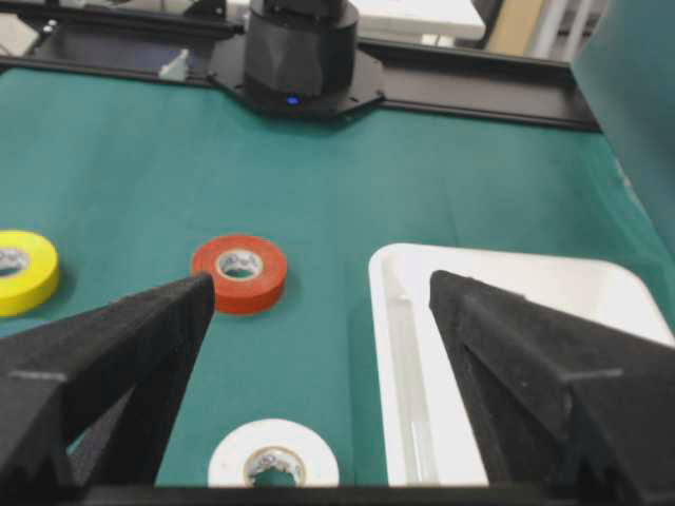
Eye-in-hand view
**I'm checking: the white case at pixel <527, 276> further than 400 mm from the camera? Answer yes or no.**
yes

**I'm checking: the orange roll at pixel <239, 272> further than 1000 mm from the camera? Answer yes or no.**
no

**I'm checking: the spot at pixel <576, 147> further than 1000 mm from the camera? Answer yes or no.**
no

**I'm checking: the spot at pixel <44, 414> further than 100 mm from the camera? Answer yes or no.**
no

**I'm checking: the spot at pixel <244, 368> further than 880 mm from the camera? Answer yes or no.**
no

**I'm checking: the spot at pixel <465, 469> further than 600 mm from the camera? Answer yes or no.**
no

